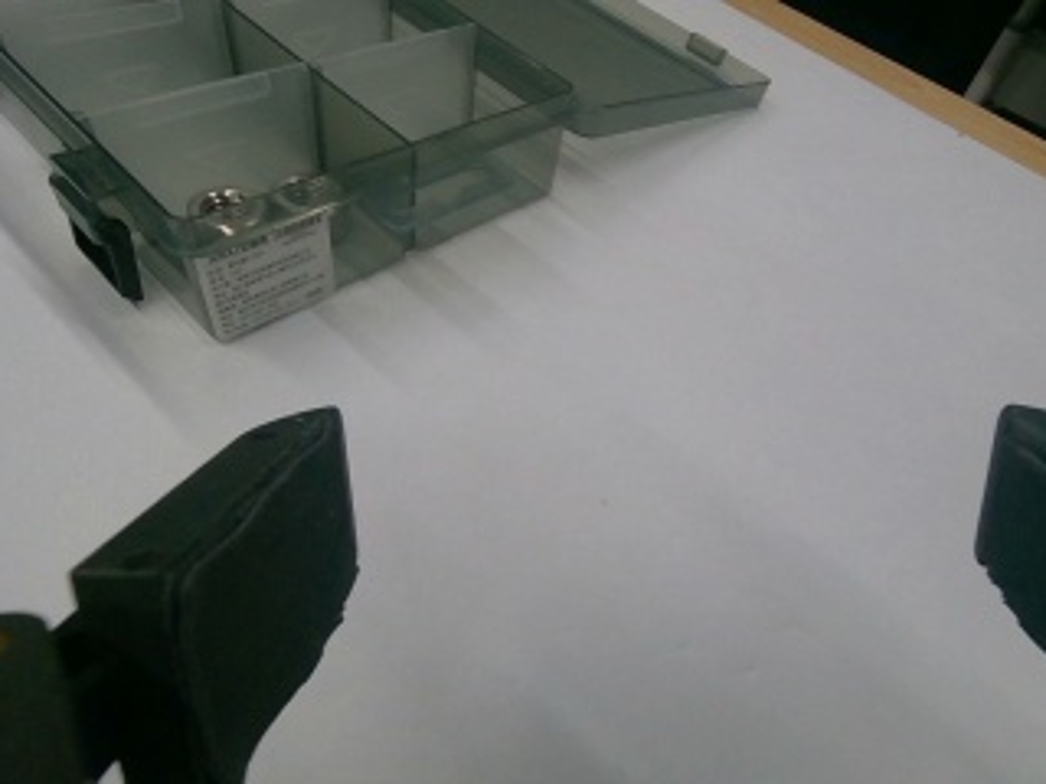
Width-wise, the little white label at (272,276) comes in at 3.4 centimeters.
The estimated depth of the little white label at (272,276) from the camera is 18.2 centimeters.
